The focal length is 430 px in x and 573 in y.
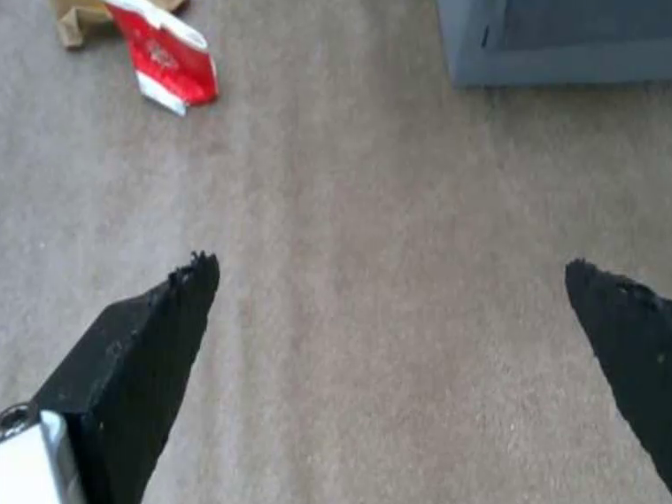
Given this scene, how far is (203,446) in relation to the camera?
445mm

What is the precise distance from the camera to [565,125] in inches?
22.50

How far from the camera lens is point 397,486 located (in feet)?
1.389

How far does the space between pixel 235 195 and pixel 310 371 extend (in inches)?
7.76

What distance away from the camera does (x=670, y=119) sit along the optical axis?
0.570m

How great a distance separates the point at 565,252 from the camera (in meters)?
0.505

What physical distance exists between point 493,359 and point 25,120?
643 millimetres

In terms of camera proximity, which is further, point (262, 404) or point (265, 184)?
point (265, 184)

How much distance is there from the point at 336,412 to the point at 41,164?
0.450 meters

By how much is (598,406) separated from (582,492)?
0.073 m

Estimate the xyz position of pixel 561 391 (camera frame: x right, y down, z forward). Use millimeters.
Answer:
(246, 114, 450)

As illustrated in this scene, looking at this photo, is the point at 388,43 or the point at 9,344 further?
the point at 388,43

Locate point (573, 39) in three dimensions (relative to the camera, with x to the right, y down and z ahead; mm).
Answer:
(244, -164, 434)

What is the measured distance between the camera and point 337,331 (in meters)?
0.483

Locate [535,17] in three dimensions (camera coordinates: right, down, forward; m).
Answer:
(0.192, -0.169, 0.409)

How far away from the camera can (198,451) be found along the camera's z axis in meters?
0.443

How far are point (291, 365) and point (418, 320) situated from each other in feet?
0.479

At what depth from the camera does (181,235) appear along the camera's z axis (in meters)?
0.532

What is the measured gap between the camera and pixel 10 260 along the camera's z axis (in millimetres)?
529

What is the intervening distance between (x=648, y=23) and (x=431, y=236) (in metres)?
0.277
